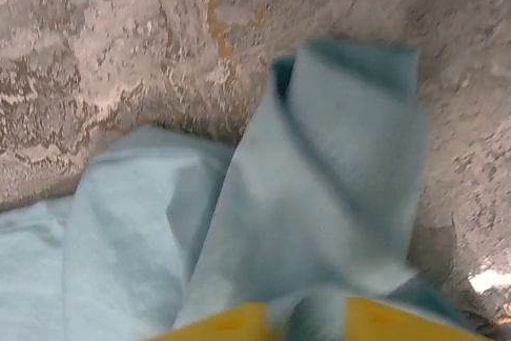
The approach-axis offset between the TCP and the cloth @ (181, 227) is five centimetres.
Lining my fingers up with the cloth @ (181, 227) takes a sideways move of four centimetres left.
